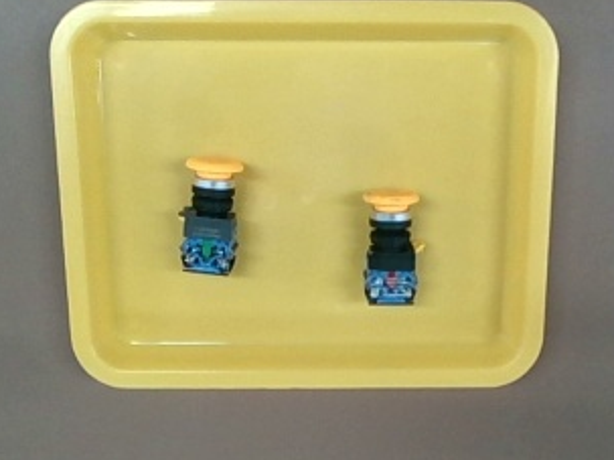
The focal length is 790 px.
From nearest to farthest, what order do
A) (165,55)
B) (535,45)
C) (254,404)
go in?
(535,45) → (165,55) → (254,404)

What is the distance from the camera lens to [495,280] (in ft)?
1.860

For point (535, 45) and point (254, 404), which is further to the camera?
point (254, 404)

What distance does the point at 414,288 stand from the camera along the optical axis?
0.541 m

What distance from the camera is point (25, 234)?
0.574 m

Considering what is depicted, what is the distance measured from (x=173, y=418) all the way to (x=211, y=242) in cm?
14.8

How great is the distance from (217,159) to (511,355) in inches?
9.89

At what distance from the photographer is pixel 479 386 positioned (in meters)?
0.576

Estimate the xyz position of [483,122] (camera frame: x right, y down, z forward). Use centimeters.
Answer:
(12.4, -7.5, 54.9)

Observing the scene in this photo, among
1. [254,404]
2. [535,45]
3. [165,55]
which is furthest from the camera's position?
[254,404]

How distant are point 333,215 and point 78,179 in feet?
0.579

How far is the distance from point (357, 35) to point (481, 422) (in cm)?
29.7

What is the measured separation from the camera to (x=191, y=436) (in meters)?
0.592

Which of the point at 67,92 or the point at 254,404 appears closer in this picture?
the point at 67,92

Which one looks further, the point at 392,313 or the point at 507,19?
the point at 392,313

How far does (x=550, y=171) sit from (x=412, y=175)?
0.095 meters

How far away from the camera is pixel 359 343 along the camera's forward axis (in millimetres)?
578

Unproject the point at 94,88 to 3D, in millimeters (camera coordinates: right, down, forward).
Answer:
(-145, -96, 551)

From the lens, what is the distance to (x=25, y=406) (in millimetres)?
595

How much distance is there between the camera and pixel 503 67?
0.541m

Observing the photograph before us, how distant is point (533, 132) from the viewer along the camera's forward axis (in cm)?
52.5

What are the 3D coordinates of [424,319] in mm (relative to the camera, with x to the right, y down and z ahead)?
(87, 66, 574)

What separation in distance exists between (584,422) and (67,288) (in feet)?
1.285
